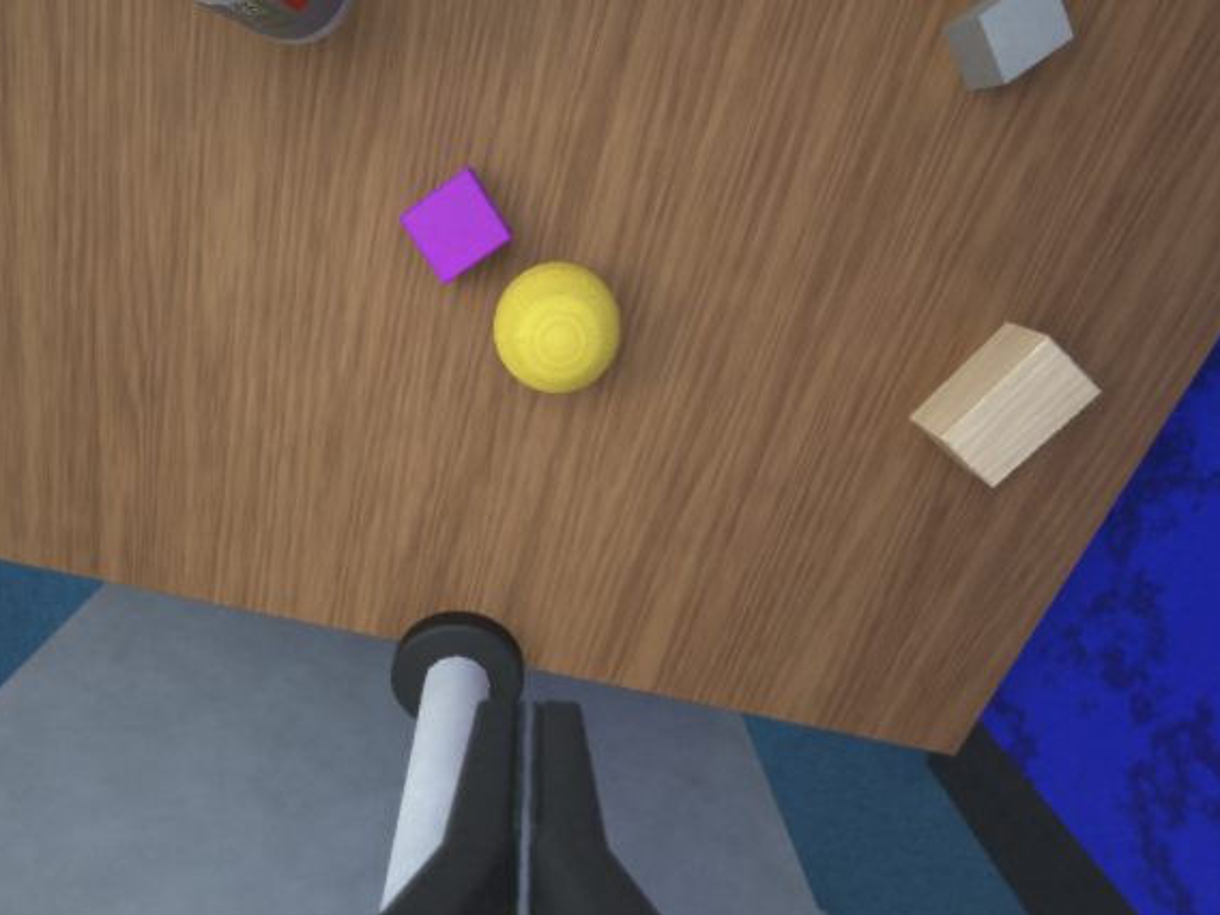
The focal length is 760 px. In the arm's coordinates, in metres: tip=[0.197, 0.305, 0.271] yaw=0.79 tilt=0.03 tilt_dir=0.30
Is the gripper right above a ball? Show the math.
Ball: at (557, 327)
Going straight down, the gripper lands at: (525, 329)
Error right in the picture: about 0.016 m
Error up in the picture: about 0.002 m
Picture right, in the arm's axes = (cos(yaw), sin(yaw)) = (cos(0.79), sin(0.79)) = (0.704, 0.710)
Picture up, in the arm's axes = (-sin(yaw), cos(yaw)) = (-0.710, 0.704)
Move = error right * picture right + error up * picture up = 0.016 * (0.704, 0.710) + 0.002 * (-0.710, 0.704) = (0.010, 0.013) m
Target = tip + move = (0.197, 0.305) + (0.010, 0.013) = (0.207, 0.318) m
Length of the move = sqrt(0.010^2 + 0.013^2) = 0.016 m
Lined up (within 0.02 m)? 0.016 < 0.02, so yes
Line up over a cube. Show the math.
Cube: at (1006, 39)
Going straight down, the gripper lands at: (525, 329)
Error right in the picture: about 0.218 m
Error up in the picture: about 0.131 m
Picture right, in the arm's axes = (cos(yaw), sin(yaw)) = (cos(0.79), sin(0.79)) = (0.704, 0.710)
Picture up, in the arm's axes = (-sin(yaw), cos(yaw)) = (-0.710, 0.704)
Move = error right * picture right + error up * picture up = 0.218 * (0.704, 0.710) + 0.131 * (-0.710, 0.704) = (0.060, 0.247) m
Target = tip + move = (0.197, 0.305) + (0.060, 0.247) = (0.257, 0.552) m
Length of the move = sqrt(0.060^2 + 0.247^2) = 0.254 m
Lined up before the move (within 0.02 m)? 0.254 >= 0.02, so no
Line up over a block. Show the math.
Block: at (456, 226)
Going straight down, the gripper lands at: (525, 329)
Error right in the picture: about -0.035 m
Error up in the picture: about 0.044 m
Picture right, in the arm's axes = (cos(yaw), sin(yaw)) = (cos(0.79), sin(0.79)) = (0.704, 0.710)
Picture up, in the arm's axes = (-sin(yaw), cos(yaw)) = (-0.710, 0.704)
Move = error right * picture right + error up * picture up = -0.035 * (0.704, 0.710) + 0.044 * (-0.710, 0.704) = (-0.056, 0.006) m
Target = tip + move = (0.197, 0.305) + (-0.056, 0.006) = (0.141, 0.311) m
Length of the move = sqrt((-0.056)^2 + 0.006^2) = 0.056 m
Lined up before the move (within 0.02 m)? 0.056 >= 0.02, so no
